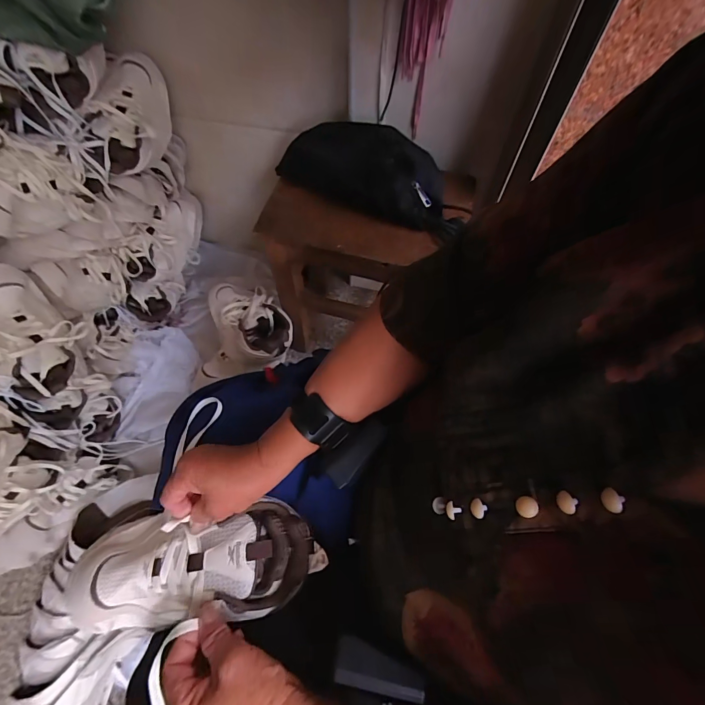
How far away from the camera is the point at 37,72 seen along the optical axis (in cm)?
55.8

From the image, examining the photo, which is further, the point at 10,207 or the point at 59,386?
the point at 59,386

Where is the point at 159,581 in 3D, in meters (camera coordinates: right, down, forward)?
(-0.184, 0.218, 0.357)

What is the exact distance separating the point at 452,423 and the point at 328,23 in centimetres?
73.6

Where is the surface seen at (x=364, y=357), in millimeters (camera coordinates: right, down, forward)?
(11, 4, 346)

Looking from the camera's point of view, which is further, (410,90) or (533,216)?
(410,90)

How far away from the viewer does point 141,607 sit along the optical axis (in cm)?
36.4

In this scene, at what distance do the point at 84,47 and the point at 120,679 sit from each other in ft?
3.345

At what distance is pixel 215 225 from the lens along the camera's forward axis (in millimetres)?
1059

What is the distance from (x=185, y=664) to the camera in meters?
0.293

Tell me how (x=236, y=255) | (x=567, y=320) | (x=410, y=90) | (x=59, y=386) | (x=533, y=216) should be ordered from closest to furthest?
(x=567, y=320) → (x=533, y=216) → (x=410, y=90) → (x=59, y=386) → (x=236, y=255)

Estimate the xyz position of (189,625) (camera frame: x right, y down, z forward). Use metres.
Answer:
(-0.135, 0.226, 0.310)

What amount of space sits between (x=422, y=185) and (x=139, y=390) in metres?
0.750

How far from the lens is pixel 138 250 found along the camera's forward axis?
2.601 ft

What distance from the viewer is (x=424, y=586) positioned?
10.82 inches

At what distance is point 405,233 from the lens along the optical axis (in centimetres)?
58.6

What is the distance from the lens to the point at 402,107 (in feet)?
1.979

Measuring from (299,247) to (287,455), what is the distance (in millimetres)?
370

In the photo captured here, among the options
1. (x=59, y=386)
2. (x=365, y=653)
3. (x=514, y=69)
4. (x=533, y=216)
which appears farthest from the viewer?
(x=59, y=386)

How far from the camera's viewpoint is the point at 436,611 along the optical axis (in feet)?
0.888

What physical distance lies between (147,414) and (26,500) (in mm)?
267

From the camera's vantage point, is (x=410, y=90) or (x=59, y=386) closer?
(x=410, y=90)

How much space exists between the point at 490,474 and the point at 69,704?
2.481 feet
